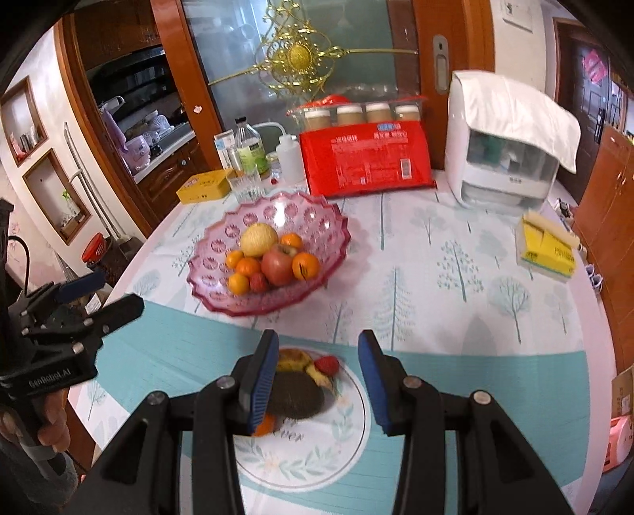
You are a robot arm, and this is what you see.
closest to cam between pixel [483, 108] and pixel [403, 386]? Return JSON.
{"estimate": "pixel [403, 386]"}
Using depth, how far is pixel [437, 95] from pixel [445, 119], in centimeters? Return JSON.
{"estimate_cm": 6.8}
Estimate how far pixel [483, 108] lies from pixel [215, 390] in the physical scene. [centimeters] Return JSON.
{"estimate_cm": 48.1}
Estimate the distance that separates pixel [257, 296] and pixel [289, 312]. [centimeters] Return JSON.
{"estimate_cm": 5.7}
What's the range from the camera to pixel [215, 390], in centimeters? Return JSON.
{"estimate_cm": 7.0}
